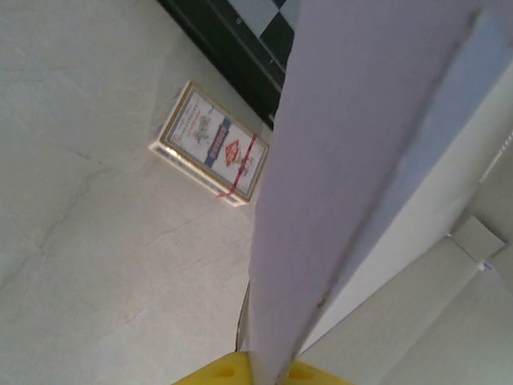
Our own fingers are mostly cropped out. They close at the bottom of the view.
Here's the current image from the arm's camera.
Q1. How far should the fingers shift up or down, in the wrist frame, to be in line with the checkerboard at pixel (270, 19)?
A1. 9.4 cm up

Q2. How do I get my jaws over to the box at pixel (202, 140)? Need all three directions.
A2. 4.4 cm left, 0.9 cm up, 22.3 cm forward

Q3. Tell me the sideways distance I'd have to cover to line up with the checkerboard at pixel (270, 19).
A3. 0.9 cm right

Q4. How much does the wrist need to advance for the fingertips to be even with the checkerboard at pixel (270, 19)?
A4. 29.0 cm

